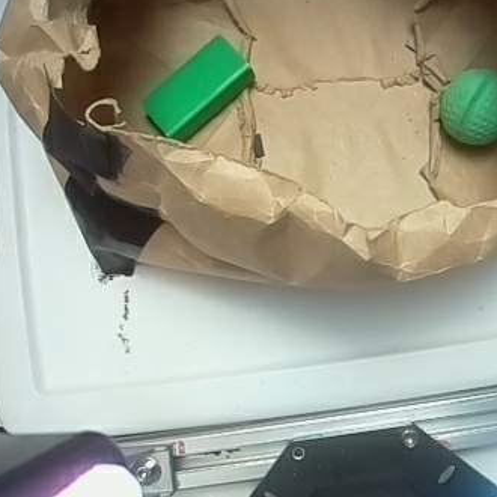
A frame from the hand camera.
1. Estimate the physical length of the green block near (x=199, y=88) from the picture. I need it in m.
approx. 0.063m
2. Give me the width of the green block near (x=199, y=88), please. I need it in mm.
approx. 33mm
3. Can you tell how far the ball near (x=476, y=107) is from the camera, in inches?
approx. 10.1in
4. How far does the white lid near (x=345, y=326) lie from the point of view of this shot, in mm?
approx. 284mm
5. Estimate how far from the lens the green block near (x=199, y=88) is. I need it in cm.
approx. 27.7cm
